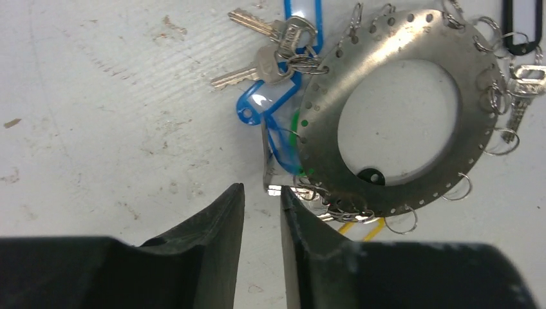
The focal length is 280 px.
Operator: the depth at point (306, 244) in inches? Number only.
Robot: 2.8
Operator: Distance of point (321, 166) from the lens in inches? Number only.
Robot: 7.4
Operator: Checking: how far is point (431, 96) from point (76, 47) in inches? Number only.
Robot: 9.1
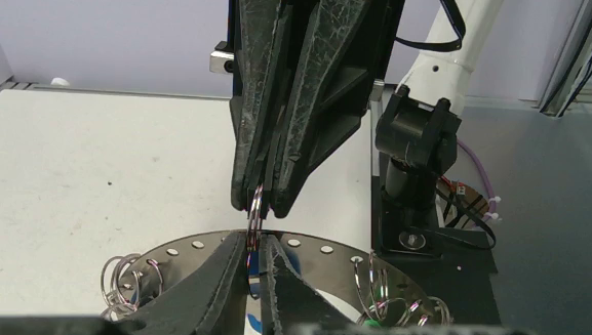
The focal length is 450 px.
Operator: the depth at point (88, 298) in inches? Number only.
Robot: 18.1
Operator: Distance of point (500, 86) from the lens in inches? Number only.
Robot: 31.3
Operator: Checking: how far is point (500, 86) from point (88, 298) in inches? Number only.
Robot: 28.5
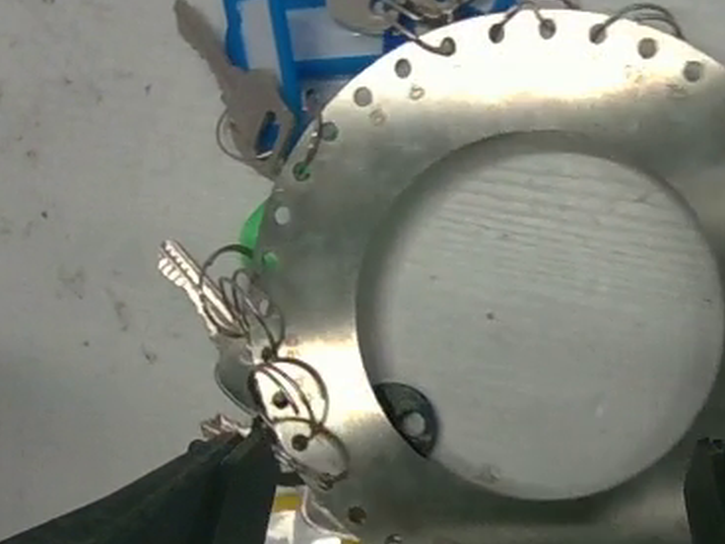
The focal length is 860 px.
Operator: the depth at point (225, 363) in inches? Number only.
Robot: 9.0
Operator: Distance of point (164, 525) from the lens in inches? Number only.
Robot: 4.2
Operator: Checking: how far is point (613, 64) from point (355, 66) in inches? Number only.
Robot: 2.6
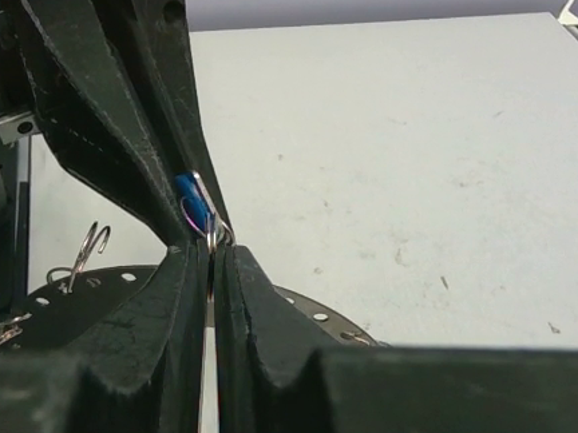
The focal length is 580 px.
Operator: the depth at point (563, 269) in inches? Number only.
Robot: 21.7
Operator: Distance of point (565, 165) from the lens in inches? Number only.
Robot: 25.3
Operator: Checking: how far is point (563, 269) from point (565, 165) in inches? Number only.
Robot: 5.7
